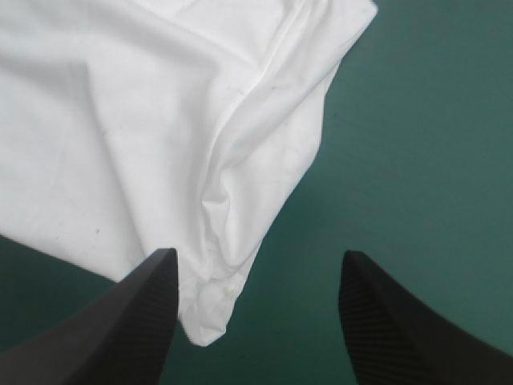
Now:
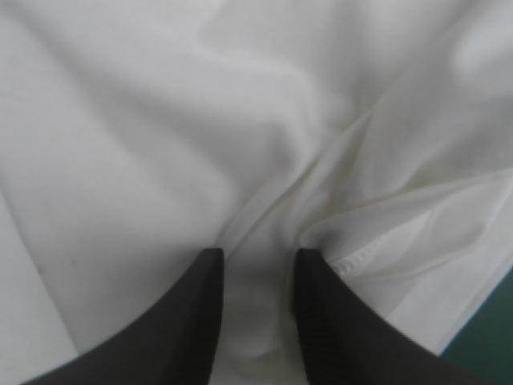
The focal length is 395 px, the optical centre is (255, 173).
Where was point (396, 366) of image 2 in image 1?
on the gripper
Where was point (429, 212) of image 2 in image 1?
[270, 100]
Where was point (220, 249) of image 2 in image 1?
on the gripper
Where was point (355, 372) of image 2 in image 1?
on the gripper
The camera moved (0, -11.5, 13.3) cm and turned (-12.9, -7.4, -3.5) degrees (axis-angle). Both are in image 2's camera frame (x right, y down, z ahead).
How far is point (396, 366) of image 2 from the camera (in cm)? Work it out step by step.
Same point in image 1: it moves with the camera, so can't triangulate
Depth ≈ 6.5 cm
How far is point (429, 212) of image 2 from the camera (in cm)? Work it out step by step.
Same point in image 1: (270, 100)
Lens distortion: small
Corrected for the turn = (270, 100) rotated by (12.9, 7.4, 3.5) degrees = (333, 3)
Parallax in y = 3 − 212 = -209 px
Pixels from centre = 3 − 173 = -170 px
Depth = (focal length × move down − pixels from centre × move ahead) / parallax = (395 × (-11.5) − (-170) × 13.3) / (-209) = (-4542.5 − (-2261)) / (-209) = -2281.5 / (-209) = 10.9 cm
